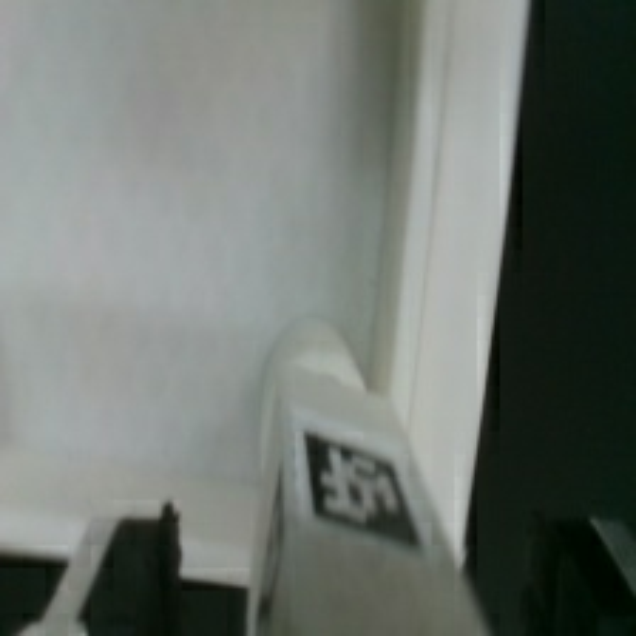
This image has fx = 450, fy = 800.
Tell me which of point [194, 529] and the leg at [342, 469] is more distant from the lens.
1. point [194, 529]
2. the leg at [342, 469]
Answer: 1
